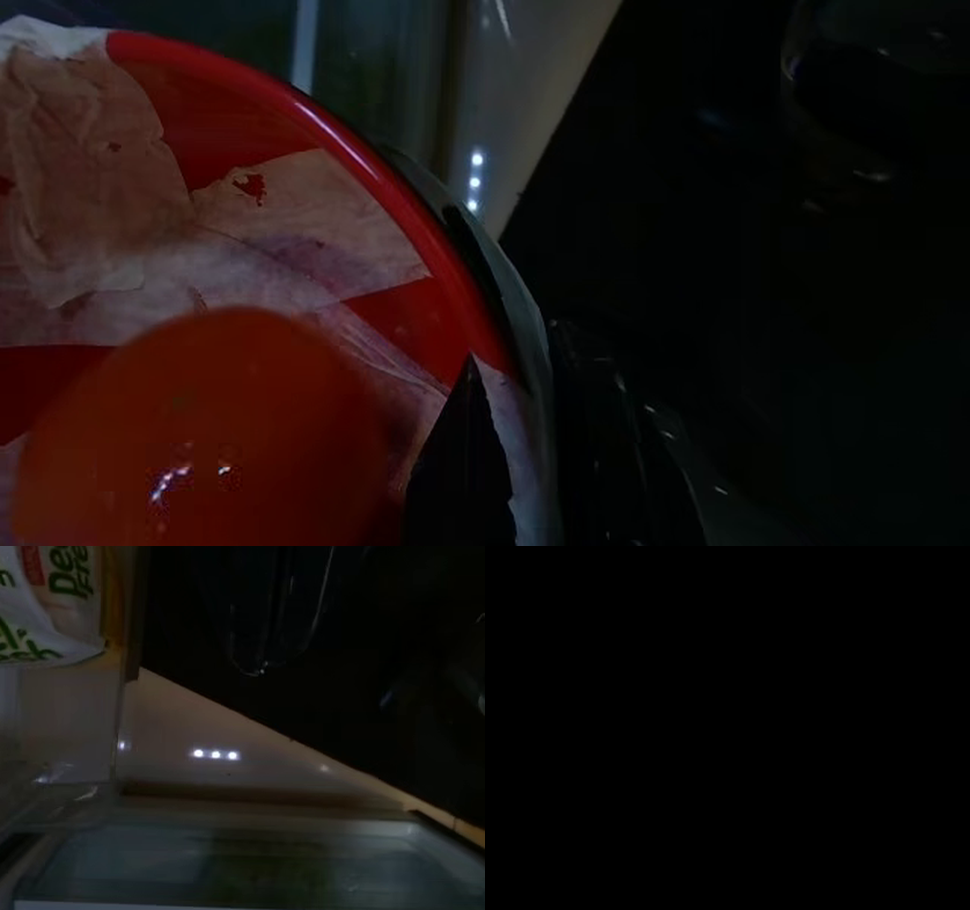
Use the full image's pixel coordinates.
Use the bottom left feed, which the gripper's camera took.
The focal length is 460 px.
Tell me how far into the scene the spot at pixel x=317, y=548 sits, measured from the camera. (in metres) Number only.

0.067

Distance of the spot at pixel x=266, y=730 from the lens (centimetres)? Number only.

71.9

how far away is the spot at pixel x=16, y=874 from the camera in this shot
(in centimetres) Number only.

45.4

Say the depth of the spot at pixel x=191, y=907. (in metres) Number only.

0.491

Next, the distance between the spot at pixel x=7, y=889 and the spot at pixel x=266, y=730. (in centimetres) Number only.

42.0

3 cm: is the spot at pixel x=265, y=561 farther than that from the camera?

Yes

